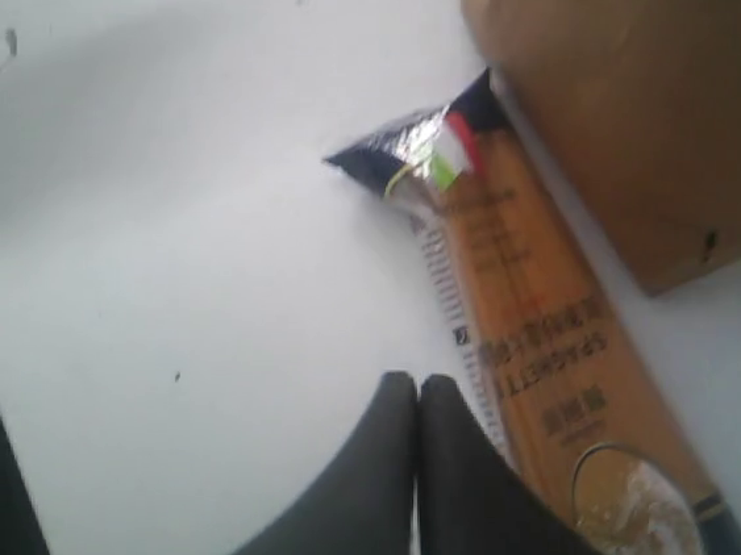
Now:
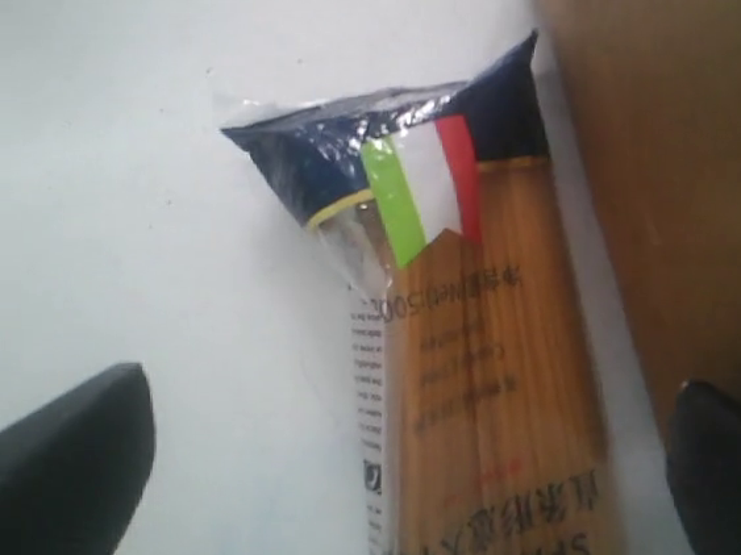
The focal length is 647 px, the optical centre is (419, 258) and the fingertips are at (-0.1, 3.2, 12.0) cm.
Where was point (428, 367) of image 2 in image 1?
[473, 241]
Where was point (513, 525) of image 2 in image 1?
[553, 331]
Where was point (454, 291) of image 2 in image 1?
[477, 202]
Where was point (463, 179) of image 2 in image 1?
[467, 143]
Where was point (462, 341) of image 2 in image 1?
[489, 229]
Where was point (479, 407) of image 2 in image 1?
[510, 265]
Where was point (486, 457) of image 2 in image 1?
[523, 293]
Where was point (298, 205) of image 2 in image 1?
[377, 185]
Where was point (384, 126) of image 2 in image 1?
[415, 129]
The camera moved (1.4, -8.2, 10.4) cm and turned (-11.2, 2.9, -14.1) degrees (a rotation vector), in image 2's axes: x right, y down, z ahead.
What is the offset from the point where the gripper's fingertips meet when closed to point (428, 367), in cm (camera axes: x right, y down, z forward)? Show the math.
Same point in image 1: (473, 241)
Lens distortion: small
With the camera's turn undone = (473, 241) rotated by (11.2, -2.9, 14.1) degrees = (460, 124)
Disparity in y = 124 - 367 = -243 px
Pixels from centre = 124 - 258 = -134 px
Depth = (focal length · move down - pixels from centre · move ahead) / disparity = (647 · (-8.2) - (-134) · 10.4) / (-243) = (-5305.4 - (-1393.6)) / (-243) = -3911.8 / (-243) = 16.1 cm
Right of the camera = (x - centre x) · depth / focal length = (428 - 419) · 16.1 / 647 = 0.2 cm
Down from the camera = (y - centre y) · depth / focal length = (367 - 258) · 16.1 / 647 = 2.7 cm
Offset = (right, down, depth) - fingertips = (0.2, 2.7, 16.1) - (-0.1, 3.2, 12.0) = (0.3, -0.5, 4.1) cm
If I closed now, would that point be between the fingertips? no
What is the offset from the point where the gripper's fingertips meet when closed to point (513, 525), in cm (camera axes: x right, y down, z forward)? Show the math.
Same point in image 1: (553, 331)
Lens distortion: small
With the camera's turn undone = (553, 331) rotated by (11.2, -2.9, 14.1) degrees = (513, 231)
Disparity in y = 231 - 525 = -294 px
Pixels from centre = 231 - 258 = -27 px
Depth = (focal length · move down - pixels from centre · move ahead) / disparity = (647 · (-8.2) - (-27) · 10.4) / (-294) = (-5305.4 - (-280.8)) / (-294) = -5024.6 / (-294) = 17.1 cm
Right of the camera = (x - centre x) · depth / focal length = (513 - 419) · 17.1 / 647 = 2.5 cm
Down from the camera = (y - centre y) · depth / focal length = (525 - 258) · 17.1 / 647 = 7.1 cm
Offset = (right, down, depth) - fingertips = (2.5, 7.1, 17.1) - (-0.1, 3.2, 12.0) = (2.6, 3.9, 5.1) cm
If I closed now, would that point be between the fingertips? no
